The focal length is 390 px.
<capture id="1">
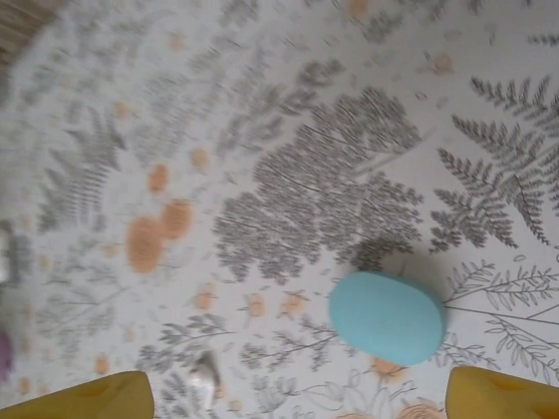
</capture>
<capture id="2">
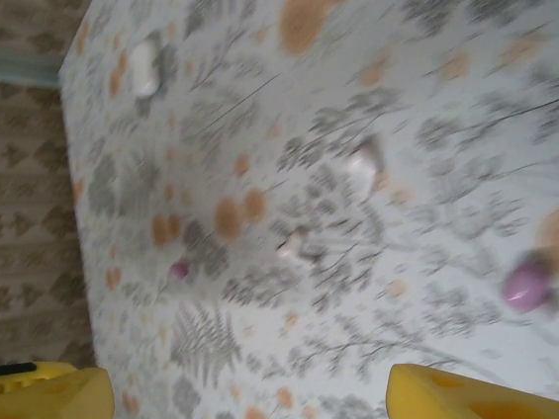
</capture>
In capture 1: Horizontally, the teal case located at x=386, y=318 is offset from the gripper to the right.
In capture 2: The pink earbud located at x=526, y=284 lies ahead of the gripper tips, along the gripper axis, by 0.08m.
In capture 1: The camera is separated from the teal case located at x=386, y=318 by 0.19m.
